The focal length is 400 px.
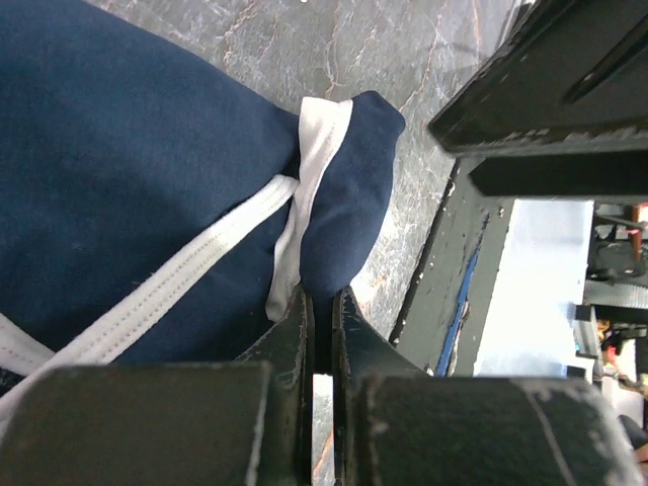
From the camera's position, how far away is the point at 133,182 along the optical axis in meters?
0.10

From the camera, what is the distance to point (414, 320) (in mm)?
236

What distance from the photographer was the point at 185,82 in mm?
113

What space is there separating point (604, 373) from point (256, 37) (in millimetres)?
952

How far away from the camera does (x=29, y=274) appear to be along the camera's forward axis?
90 mm

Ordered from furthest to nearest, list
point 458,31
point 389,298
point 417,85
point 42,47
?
point 458,31 → point 417,85 → point 389,298 → point 42,47

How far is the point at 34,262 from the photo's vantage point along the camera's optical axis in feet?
0.30

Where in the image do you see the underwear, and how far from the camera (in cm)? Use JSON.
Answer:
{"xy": [142, 172], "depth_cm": 10.4}

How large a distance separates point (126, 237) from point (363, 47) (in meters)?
0.15

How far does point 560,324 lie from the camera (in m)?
0.58

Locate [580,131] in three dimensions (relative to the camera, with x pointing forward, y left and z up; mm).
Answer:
(91, -58, 26)

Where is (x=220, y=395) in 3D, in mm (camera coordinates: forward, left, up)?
(33, 9, -13)

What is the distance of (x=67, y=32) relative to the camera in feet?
0.30

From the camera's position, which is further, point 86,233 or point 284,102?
point 284,102

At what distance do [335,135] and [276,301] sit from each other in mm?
62

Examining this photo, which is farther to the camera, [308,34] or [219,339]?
[308,34]

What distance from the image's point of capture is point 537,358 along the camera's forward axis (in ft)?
1.53

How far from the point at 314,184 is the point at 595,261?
3.08m
